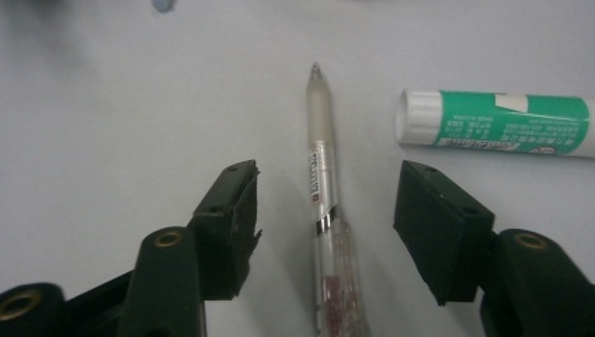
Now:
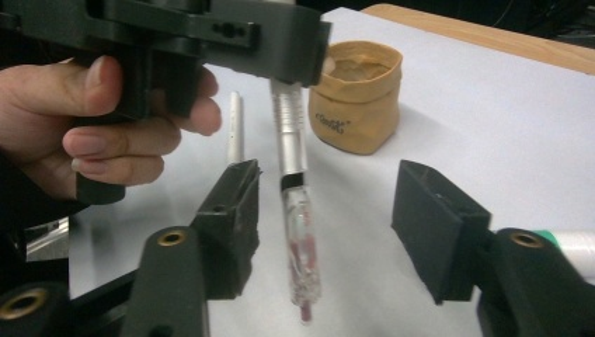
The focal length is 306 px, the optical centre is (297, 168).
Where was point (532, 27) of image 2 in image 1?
out of view
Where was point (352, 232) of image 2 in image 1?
[315, 90]
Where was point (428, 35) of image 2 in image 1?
out of view
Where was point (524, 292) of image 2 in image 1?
on the gripper
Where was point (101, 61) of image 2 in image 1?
out of view
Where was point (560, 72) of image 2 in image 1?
out of view
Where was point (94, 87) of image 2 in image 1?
out of view
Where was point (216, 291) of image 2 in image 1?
on the gripper
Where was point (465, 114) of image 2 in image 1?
out of view
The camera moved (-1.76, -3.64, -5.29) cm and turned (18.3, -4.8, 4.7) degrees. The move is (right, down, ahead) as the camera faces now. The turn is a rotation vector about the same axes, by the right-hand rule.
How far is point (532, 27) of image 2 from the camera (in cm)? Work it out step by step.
In image 1: out of view, so can't triangulate
Estimated depth: about 138.4 cm
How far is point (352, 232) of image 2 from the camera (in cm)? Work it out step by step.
In image 1: (315, 90)
Lens distortion: small
With the camera's turn undone = (315, 90) rotated by (-18.3, 4.8, -4.7) degrees = (338, 187)
Parallax in y = 187 - 232 = -45 px
Pixels from centre = 187 - 168 = 19 px
Depth = (focal length * move down - pixels from centre * move ahead) / parallax = (306 * (-3.64) - 19 * (-5.29)) / (-45) = (-1113.84 - (-100.51)) / (-45) = -1013.33 / (-45) = 22.5 cm
